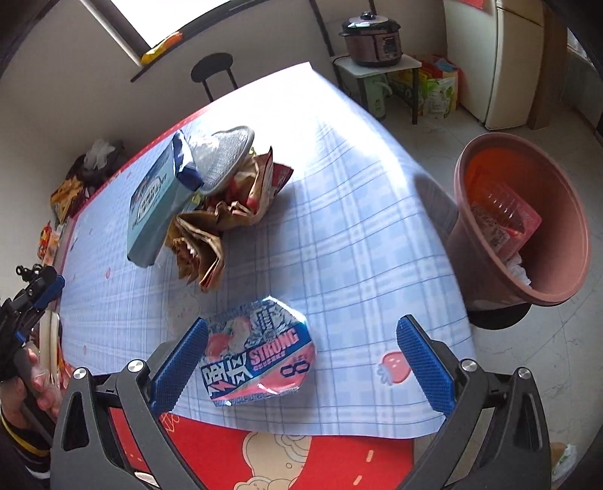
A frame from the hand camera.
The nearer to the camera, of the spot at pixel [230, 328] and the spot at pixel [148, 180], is the spot at pixel [230, 328].
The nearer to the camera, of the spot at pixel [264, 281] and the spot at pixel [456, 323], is the spot at pixel [456, 323].
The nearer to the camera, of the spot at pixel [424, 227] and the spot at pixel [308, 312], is the spot at pixel [424, 227].
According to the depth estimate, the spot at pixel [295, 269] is 22 centimeters from the camera.
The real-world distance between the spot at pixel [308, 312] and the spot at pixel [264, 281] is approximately 6 centimeters.
